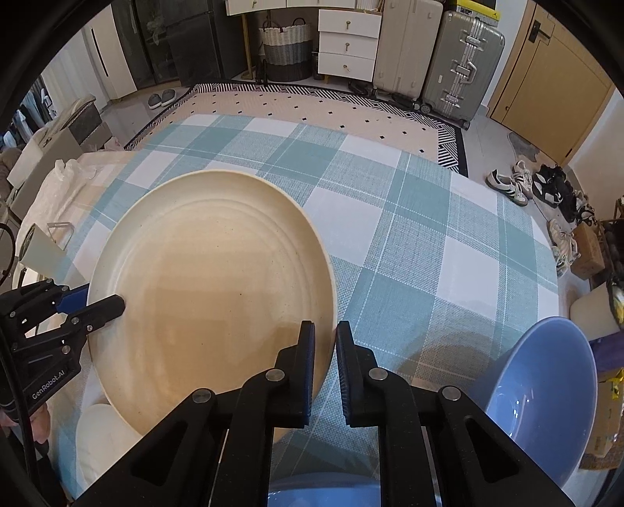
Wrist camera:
If I'm looking through this camera, how far away is the point at x=240, y=229? Reply in plain English.
=> The depth at the point at x=240, y=229 is 17.4 cm.
If I'm looking through this camera, how far away is the point at x=231, y=256? Reply in plain English.
=> The depth at the point at x=231, y=256 is 17.2 cm.
If I'm looking through this camera, how far away is the point at x=396, y=465? Reply in plain English.
=> The depth at the point at x=396, y=465 is 4.0 cm.
